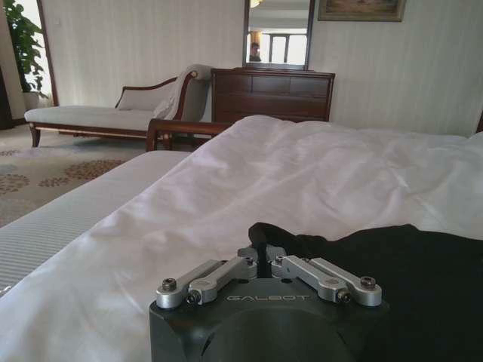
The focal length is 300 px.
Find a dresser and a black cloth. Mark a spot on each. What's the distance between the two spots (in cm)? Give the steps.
Dresser: pixel (297, 96), depth: about 281.9 cm
Black cloth: pixel (428, 273), depth: about 31.9 cm
Difference in the image plane: about 99.5 cm
Depth difference = 281.9 - 31.9 = 250.0 cm
Distance = sqrt(difference in the image plane^2 + depth difference^2) = sqrt(99.5^2 + 250.0^2) = 269.1 cm
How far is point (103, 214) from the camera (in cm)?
83.3
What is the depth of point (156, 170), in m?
1.21
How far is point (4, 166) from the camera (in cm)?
254.7
